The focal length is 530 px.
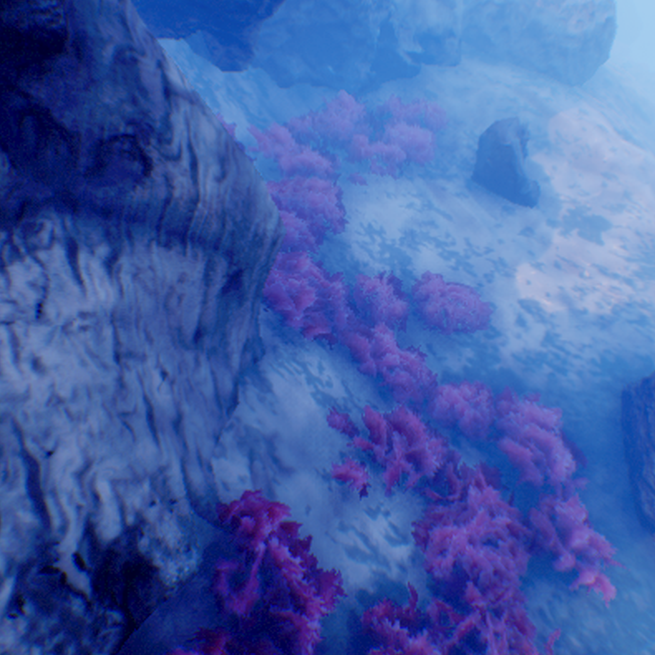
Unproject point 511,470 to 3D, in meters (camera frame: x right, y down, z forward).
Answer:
(2.77, 2.10, 7.88)

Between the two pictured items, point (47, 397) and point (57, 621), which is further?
point (47, 397)

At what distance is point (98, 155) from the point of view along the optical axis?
3.81 meters

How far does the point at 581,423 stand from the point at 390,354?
360cm

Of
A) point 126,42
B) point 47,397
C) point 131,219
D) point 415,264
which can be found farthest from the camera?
point 415,264

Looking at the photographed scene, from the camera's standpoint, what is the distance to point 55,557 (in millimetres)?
3145

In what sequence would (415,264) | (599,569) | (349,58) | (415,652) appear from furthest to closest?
(349,58), (415,264), (599,569), (415,652)

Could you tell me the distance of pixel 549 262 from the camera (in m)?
11.2

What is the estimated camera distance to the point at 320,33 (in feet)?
43.7

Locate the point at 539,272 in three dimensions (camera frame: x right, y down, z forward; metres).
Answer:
(4.61, -1.20, 11.03)

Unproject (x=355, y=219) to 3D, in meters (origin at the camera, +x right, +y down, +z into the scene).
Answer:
(0.63, -2.30, 11.02)

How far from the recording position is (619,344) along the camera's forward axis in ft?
33.0

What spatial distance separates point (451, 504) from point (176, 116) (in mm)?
5214

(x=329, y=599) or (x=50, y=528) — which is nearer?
(x=50, y=528)

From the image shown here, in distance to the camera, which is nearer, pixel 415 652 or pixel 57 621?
pixel 57 621

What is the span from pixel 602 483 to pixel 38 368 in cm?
790

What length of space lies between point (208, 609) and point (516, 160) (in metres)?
10.7

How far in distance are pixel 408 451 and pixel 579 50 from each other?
633 inches

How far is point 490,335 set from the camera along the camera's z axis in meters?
10.1

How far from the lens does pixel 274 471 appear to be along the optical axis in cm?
559

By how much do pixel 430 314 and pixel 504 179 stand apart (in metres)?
4.60

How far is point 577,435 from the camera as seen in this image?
8.69 meters

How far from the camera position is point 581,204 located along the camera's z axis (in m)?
12.6
